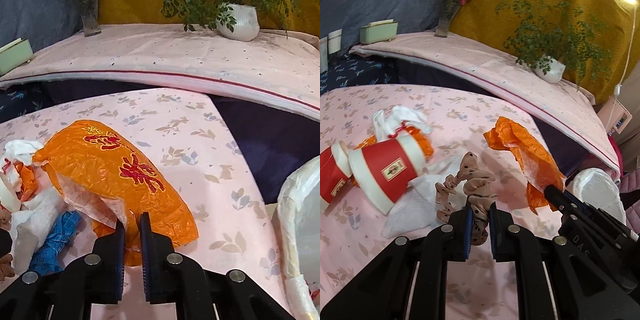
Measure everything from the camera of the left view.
Can you see whether the orange plastic bag located at [116, 173] or pixel [70, 24] is farther from the camera? Use a full sentence. Answer: Of the orange plastic bag located at [116, 173] and pixel [70, 24], the one farther from the camera is pixel [70, 24].
Can you see whether pixel [144, 188] or pixel [103, 8] is farther from the camera? Use a full sentence. Answer: Of pixel [144, 188] and pixel [103, 8], the one farther from the camera is pixel [103, 8].
Can you see whether pixel [98, 283] or pixel [175, 200] is farther from the camera? Use a full sentence. Answer: Of pixel [98, 283] and pixel [175, 200], the one farther from the camera is pixel [175, 200].
Can you see whether pixel [102, 9] or pixel [143, 247] is farther from the camera? Use a full sentence. Answer: Of pixel [102, 9] and pixel [143, 247], the one farther from the camera is pixel [102, 9].
how far the orange plastic bag located at [116, 173] from pixel [103, 8]
(Unit: centimeters) Use a full sentence. Answer: The vector from the orange plastic bag located at [116, 173] to pixel [103, 8] has a length of 123.1cm.
